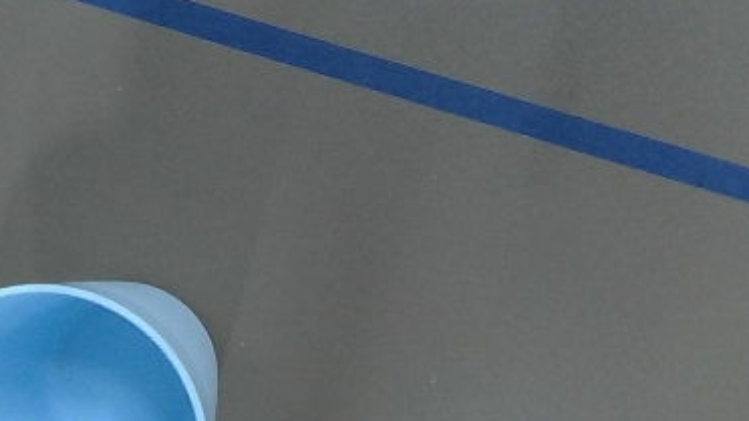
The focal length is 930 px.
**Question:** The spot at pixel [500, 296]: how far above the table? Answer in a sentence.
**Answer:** It's 0.000 meters up.

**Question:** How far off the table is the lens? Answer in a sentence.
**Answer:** The camera is at 0.285 meters.

